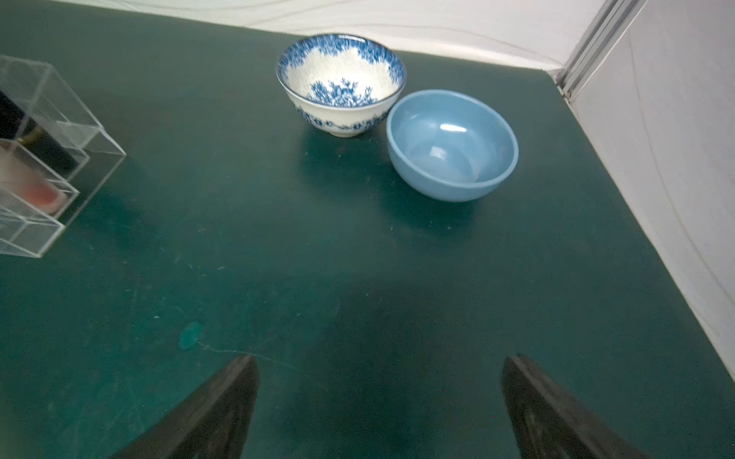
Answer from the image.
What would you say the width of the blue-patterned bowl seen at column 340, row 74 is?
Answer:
Approximately 11.2 cm
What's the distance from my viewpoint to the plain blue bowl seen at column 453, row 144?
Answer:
Approximately 27.6 cm
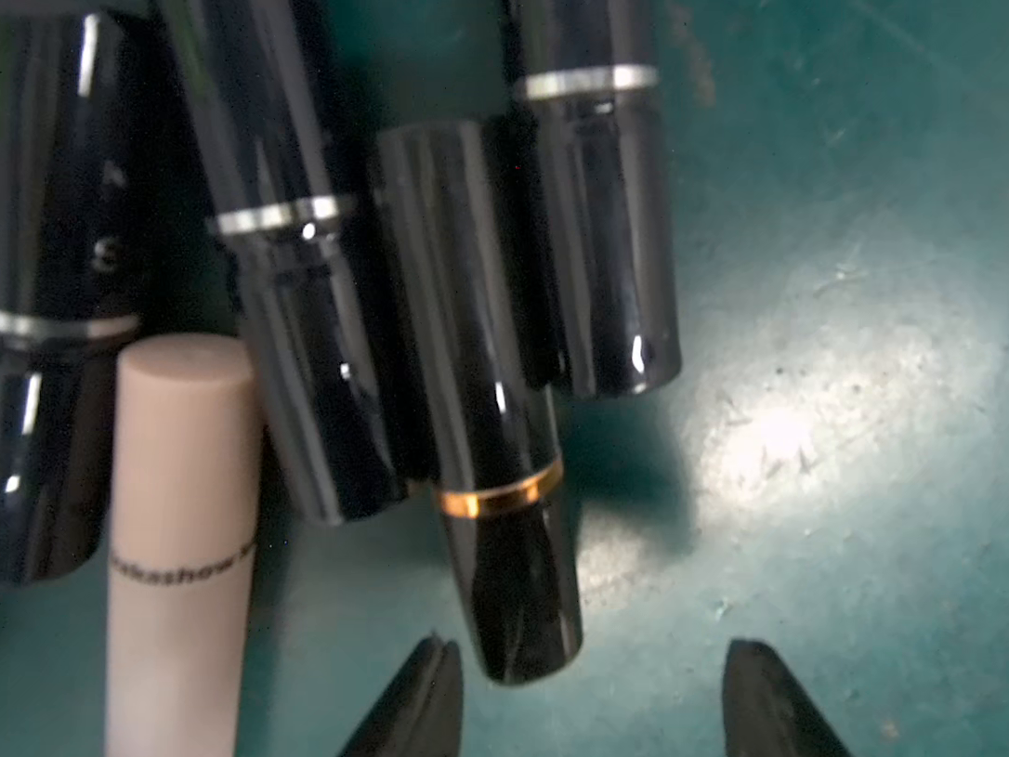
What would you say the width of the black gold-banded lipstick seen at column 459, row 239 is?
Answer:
Approximately 1.7 cm
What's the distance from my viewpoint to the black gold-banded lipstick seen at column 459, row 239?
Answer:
Approximately 8.3 cm
